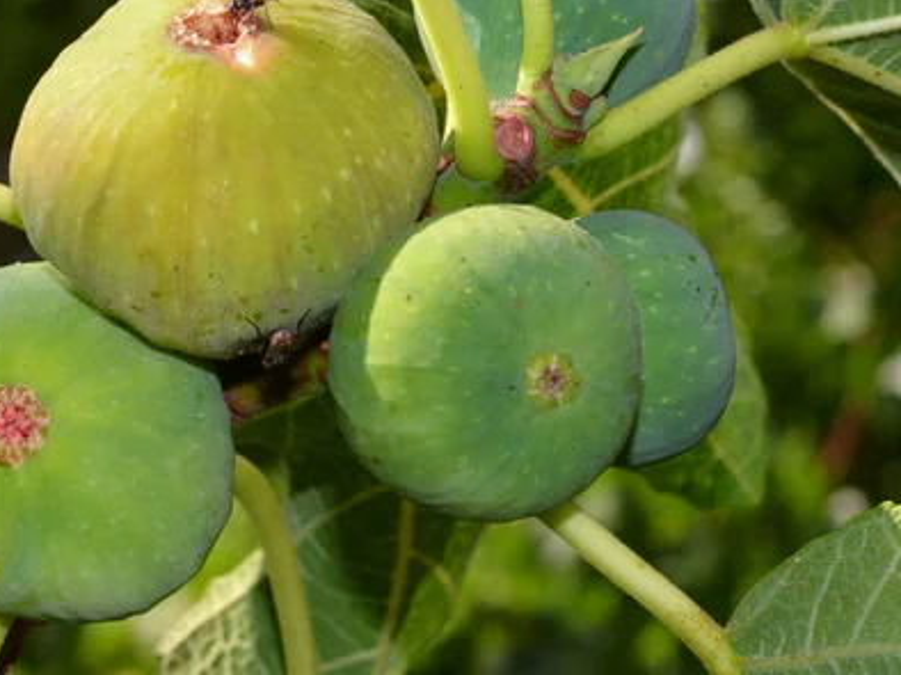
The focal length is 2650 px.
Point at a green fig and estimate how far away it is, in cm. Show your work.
Location: (225, 154)
Endpoints: (28, 232), (412, 76)
Size in the image = √((412 − 28)² + (232 − 76)²) = 414 px
True size ≈ 4.8 cm
Depth = focal length × true size / size in the image = 2650 × 4.8 / 414 = 30.7 cm
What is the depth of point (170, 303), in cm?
30.4
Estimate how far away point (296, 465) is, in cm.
41.4
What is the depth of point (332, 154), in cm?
30.1
